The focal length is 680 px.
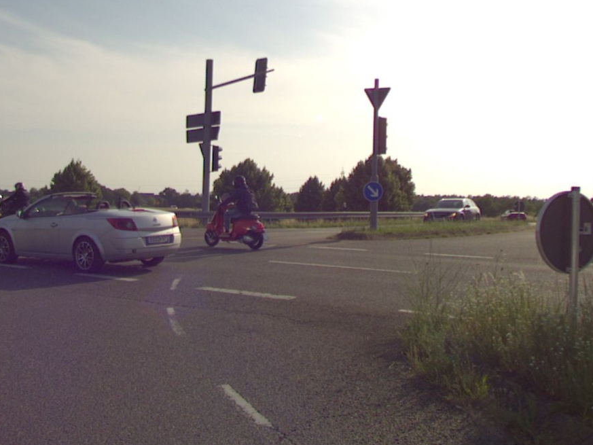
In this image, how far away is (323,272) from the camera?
11.9m

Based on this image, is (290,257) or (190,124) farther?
(190,124)

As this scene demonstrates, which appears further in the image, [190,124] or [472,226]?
[190,124]

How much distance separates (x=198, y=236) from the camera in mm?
11137

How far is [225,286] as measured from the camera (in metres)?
10.1

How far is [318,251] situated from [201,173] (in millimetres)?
14429

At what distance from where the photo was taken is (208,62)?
29682 mm

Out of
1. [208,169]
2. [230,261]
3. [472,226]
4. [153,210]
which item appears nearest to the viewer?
[153,210]

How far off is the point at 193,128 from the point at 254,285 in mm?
21842

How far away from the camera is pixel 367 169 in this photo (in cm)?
6949

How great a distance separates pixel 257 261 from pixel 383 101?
9.02 m

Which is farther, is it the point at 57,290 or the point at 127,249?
the point at 127,249

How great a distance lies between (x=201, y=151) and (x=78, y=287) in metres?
20.8

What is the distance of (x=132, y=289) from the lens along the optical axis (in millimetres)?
9770

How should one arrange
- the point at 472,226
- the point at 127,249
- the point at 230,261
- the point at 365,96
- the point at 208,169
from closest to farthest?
the point at 127,249 < the point at 230,261 < the point at 365,96 < the point at 472,226 < the point at 208,169

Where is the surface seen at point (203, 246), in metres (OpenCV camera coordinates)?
(-1.57, 0.40, 11.25)

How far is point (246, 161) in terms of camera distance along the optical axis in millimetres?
56503

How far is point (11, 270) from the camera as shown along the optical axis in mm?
12126

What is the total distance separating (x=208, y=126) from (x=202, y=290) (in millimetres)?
20872

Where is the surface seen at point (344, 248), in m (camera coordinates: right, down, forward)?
(1.13, 0.63, 17.19)

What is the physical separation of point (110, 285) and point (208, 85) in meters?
20.8

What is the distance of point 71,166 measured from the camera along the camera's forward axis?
50419 mm

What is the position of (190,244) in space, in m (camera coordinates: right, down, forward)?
(-1.77, 0.35, 11.10)
